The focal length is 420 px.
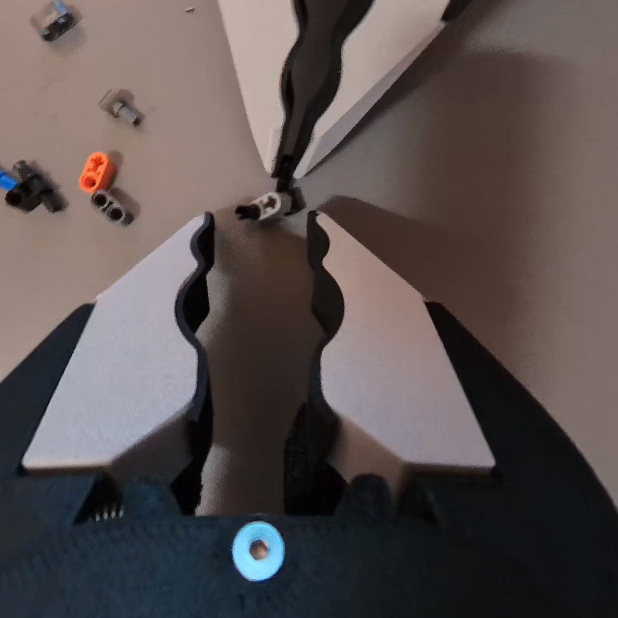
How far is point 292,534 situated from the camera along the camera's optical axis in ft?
0.18

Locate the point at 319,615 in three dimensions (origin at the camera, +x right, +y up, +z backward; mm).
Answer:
(0, -31, -49)

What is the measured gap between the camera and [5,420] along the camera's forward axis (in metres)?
0.07

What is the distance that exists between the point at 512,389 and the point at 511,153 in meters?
0.12

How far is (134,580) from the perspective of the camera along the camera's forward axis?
0.160 ft

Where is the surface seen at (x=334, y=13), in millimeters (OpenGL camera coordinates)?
(9, 119, -155)

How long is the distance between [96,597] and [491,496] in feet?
0.17

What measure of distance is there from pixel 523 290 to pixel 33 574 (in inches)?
6.42

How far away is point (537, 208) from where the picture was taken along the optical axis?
0.16m

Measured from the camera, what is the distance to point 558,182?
6.47 inches

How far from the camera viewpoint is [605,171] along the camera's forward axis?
0.17 m

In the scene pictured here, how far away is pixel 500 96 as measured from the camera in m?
0.16

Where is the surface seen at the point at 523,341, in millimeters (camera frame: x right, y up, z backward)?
(75, -9, -164)

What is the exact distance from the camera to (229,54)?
15.2 cm

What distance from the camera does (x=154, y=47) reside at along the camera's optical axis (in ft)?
0.49
